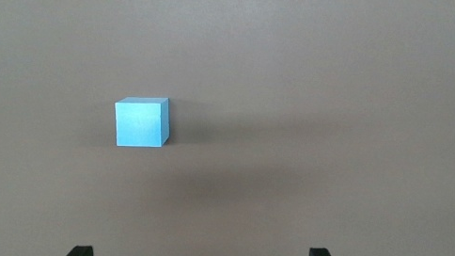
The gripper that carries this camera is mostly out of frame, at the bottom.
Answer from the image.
(1) How far does the blue block seen at [142, 117] lie from the point of view of this shot, in cm?
Solution: approximately 47.8 cm
(2) Horizontal alignment with the blue block seen at [142, 117] requires moving which way, left or right?
Solution: left
(3) Based on the hand-eye camera, up or down to aim at the blue block seen at [142, 117]?
Solution: up
